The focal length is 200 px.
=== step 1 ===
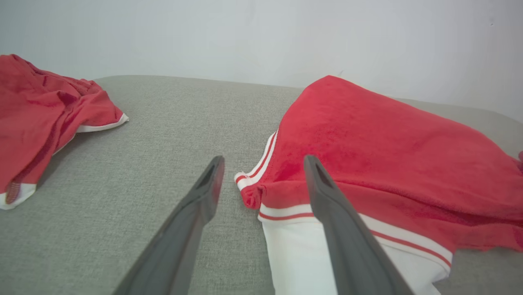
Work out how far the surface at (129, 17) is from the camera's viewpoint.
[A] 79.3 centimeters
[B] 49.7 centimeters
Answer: [B] 49.7 centimeters
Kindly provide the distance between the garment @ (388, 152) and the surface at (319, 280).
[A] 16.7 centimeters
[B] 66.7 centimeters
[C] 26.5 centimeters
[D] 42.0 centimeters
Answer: [A] 16.7 centimeters
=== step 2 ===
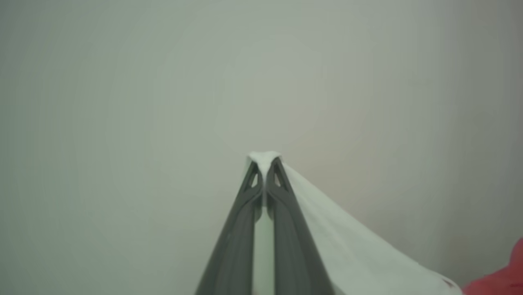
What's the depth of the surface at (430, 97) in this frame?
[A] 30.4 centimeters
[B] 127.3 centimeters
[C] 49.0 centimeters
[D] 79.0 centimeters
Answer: [C] 49.0 centimeters
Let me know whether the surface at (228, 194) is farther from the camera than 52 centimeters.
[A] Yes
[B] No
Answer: [B] No
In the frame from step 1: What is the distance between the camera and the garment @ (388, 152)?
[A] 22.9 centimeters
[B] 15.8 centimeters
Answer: [A] 22.9 centimeters
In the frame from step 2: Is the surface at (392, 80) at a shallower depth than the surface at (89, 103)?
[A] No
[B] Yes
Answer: [A] No
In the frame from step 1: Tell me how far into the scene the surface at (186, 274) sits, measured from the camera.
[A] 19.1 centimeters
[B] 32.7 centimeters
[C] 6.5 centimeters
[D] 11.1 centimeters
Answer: [C] 6.5 centimeters
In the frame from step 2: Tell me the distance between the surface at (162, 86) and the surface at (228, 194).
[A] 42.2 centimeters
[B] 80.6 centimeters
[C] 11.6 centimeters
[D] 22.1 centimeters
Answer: [D] 22.1 centimeters
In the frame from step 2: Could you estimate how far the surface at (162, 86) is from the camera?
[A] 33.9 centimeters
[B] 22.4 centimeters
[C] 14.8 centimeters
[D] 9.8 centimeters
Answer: [A] 33.9 centimeters
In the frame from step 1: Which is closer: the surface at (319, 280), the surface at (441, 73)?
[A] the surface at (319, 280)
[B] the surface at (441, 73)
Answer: [A] the surface at (319, 280)
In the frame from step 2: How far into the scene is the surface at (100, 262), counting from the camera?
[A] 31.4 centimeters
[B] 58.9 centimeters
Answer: [A] 31.4 centimeters
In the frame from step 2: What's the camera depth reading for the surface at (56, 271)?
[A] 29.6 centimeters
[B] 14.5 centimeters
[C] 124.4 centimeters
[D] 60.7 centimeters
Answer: [A] 29.6 centimeters
